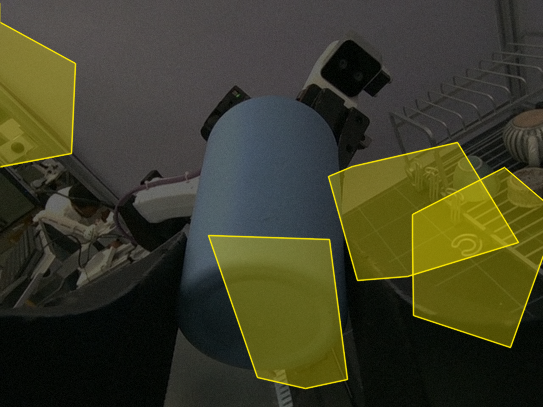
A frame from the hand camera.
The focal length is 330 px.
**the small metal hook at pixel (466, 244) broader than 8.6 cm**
No

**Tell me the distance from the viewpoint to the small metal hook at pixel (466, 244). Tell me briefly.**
57.5 cm, roughly.

